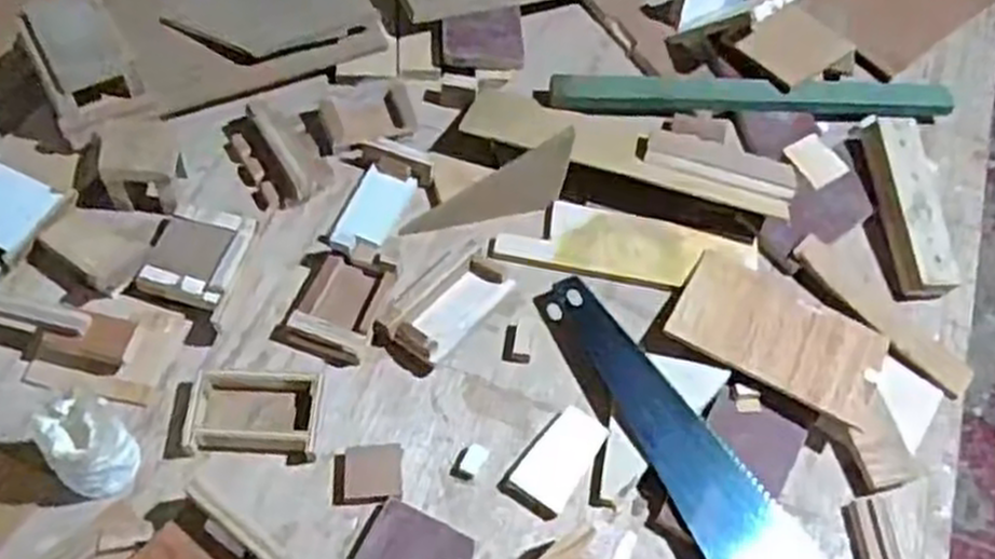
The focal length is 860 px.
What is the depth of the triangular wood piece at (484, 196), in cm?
90.7
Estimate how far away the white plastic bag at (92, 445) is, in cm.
71.5
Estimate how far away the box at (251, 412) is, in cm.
78.7
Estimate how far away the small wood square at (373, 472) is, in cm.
77.8
